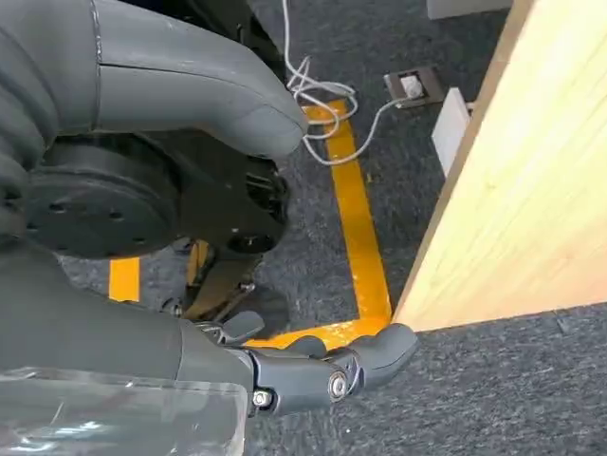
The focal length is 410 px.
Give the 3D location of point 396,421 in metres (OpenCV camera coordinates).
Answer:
(0.165, 0.341, 0.717)

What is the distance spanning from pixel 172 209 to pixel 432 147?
89.4 centimetres

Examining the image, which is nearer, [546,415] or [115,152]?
[115,152]

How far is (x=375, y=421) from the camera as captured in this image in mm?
717

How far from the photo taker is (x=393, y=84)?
1.154 meters

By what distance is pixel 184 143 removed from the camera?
30.9cm

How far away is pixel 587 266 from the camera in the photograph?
0.570m

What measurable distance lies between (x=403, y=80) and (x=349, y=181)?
0.384 metres

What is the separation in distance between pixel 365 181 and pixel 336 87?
31.6 centimetres

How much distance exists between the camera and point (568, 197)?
36.7cm

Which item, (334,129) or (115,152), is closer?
(115,152)

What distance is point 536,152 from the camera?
0.295 meters

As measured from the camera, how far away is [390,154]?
1.046m

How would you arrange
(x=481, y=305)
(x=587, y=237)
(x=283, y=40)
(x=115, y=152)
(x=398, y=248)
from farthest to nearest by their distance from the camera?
(x=283, y=40) → (x=398, y=248) → (x=481, y=305) → (x=587, y=237) → (x=115, y=152)

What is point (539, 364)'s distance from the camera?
29.74 inches

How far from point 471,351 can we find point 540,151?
575 millimetres

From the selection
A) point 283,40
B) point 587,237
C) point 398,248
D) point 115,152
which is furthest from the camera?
point 283,40

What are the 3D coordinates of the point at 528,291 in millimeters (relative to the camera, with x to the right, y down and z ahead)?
(358, 100, 645)

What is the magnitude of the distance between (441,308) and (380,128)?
22.78 inches

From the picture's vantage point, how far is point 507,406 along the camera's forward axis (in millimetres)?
723

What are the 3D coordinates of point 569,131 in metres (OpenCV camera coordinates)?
(0.182, -0.066, 0.277)

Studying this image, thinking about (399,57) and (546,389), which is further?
(399,57)

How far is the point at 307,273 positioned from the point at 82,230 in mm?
638
